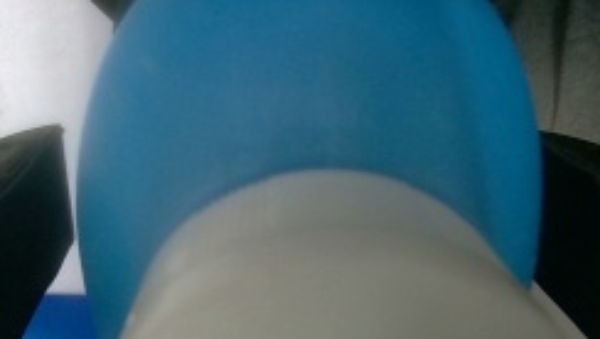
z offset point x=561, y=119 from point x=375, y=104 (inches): 13.6
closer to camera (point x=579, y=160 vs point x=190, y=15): point x=190, y=15
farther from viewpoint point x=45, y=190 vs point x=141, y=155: point x=45, y=190
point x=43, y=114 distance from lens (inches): 11.2
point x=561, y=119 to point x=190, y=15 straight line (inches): 15.9
